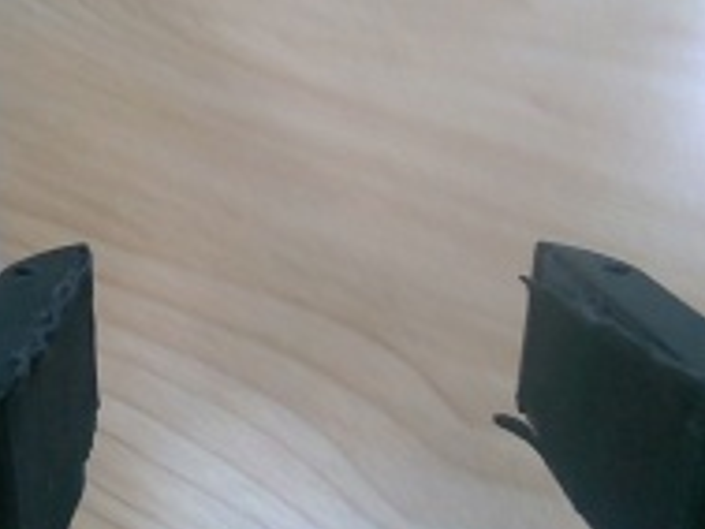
Between point (x=635, y=247) and point (x=352, y=482), the nearer to the camera turns out to be point (x=352, y=482).
Measured from the camera, point (x=632, y=452) is 84 mm away.
The Euclidean distance from point (x=386, y=512) to point (x=352, y=482) measures 9 mm.
The estimated depth of point (x=386, y=512) from the camera is 159 mm.
